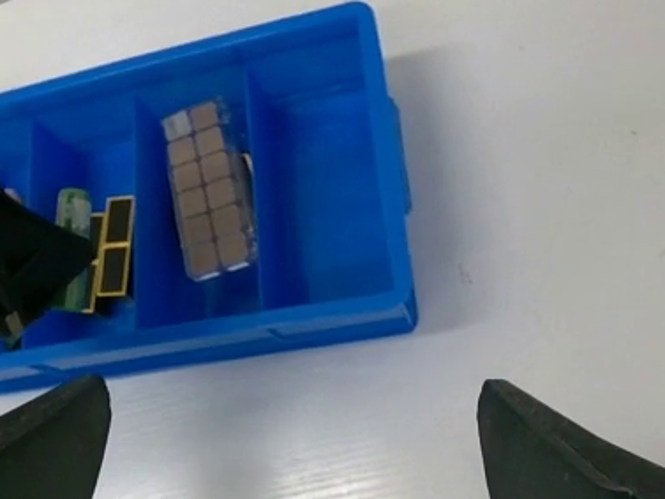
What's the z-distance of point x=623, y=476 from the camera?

8.9 cm

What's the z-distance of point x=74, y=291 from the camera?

47.9 cm

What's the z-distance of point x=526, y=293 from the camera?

43.8 cm

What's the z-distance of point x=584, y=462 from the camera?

9.4 cm

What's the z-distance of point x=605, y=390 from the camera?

40.8 cm

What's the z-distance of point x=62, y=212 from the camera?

48.4 cm

